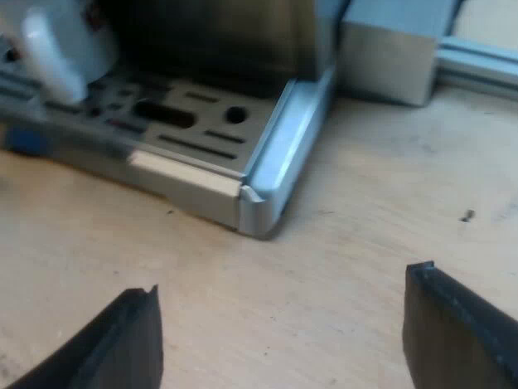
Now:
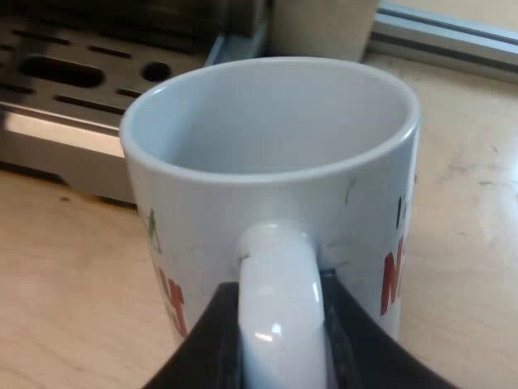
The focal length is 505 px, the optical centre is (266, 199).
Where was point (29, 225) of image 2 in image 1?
[142, 231]
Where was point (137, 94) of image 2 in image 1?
[222, 134]
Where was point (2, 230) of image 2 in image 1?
[123, 234]
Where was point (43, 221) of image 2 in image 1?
[152, 229]
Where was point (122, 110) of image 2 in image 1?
[210, 148]
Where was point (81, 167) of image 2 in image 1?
[179, 192]
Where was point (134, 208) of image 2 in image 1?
[220, 224]
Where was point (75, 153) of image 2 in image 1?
[174, 182]
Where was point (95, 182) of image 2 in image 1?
[189, 204]
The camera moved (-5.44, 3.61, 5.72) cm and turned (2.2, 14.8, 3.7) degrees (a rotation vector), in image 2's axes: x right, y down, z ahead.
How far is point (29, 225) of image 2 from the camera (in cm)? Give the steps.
Same point in image 1: (142, 231)
Lens distortion: small
With the camera's turn undone = (142, 231) rotated by (-2.2, -14.8, -3.7) degrees = (-7, 268)
Parallax in y = 268 - 225 = 43 px
Pixels from centre = 268 - 199 = 69 px
Depth = (focal length · move down - pixels from centre · move ahead) / parallax = (505 · 3.61 - 69 · 5.72) / 43 = (1823.05 - 394.68) / 43 = 1428.37 / 43 = 33.2 cm
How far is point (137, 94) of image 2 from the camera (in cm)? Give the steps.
Same point in image 1: (222, 134)
Lens distortion: small
With the camera's turn undone = (222, 134) rotated by (-2.2, -14.8, -3.7) degrees = (81, 158)
Parallax in y = 158 - 94 = 64 px
Pixels from centre = 158 - 199 = -41 px
Depth = (focal length · move down - pixels from centre · move ahead) / parallax = (505 · 3.61 - (-41) · 5.72) / 64 = (1823.05 - (-234.52)) / 64 = 2057.57 / 64 = 32.1 cm
